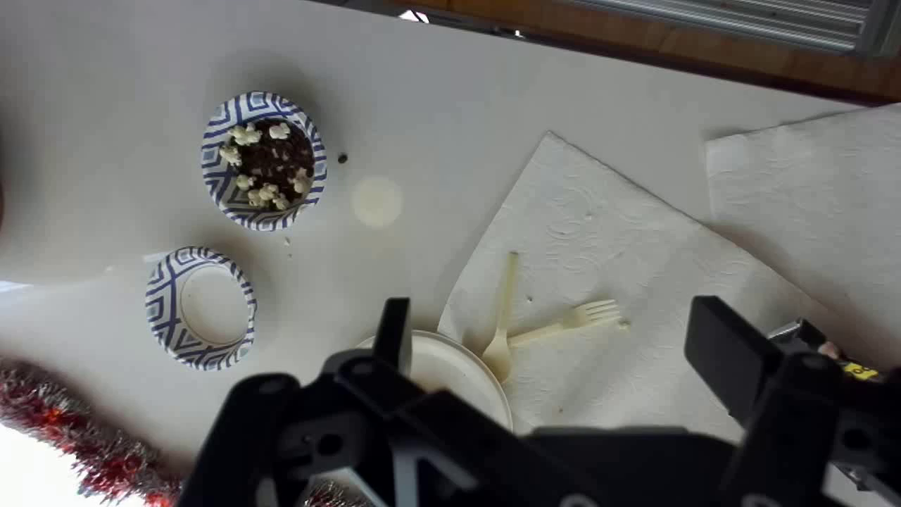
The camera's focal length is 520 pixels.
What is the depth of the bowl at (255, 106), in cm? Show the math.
True size ≈ 15.2 cm
Edge pixels: (233, 97), (292, 223)
Size in pixels = √((292 - 233)² + (223 - 97)²) = 139 px
Depth = focal length · true size / size in pixels = 520 · 15.2 / 139 = 56.9 cm
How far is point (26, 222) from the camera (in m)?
0.70
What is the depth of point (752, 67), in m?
0.52
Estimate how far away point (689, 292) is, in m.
0.52
